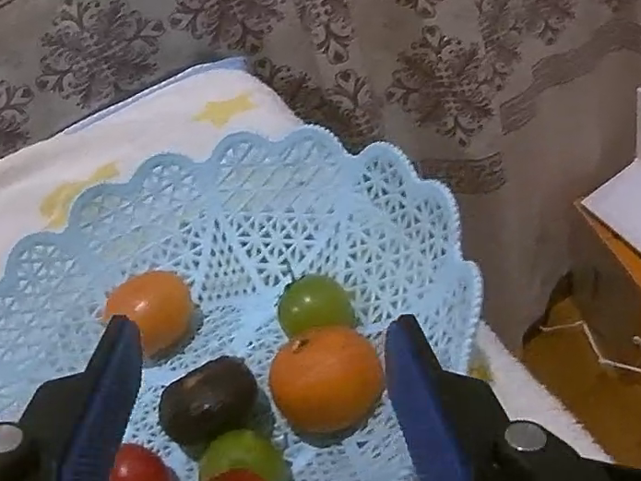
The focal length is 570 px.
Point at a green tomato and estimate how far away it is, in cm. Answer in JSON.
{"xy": [313, 300], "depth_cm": 21.3}
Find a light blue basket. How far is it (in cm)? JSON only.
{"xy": [242, 221], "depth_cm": 27.6}
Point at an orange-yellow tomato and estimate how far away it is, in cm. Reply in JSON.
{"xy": [154, 300], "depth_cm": 24.0}
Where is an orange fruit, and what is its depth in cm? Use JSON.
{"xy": [328, 371], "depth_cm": 17.7}
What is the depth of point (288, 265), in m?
0.260
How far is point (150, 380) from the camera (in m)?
0.238
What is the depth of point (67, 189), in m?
0.395
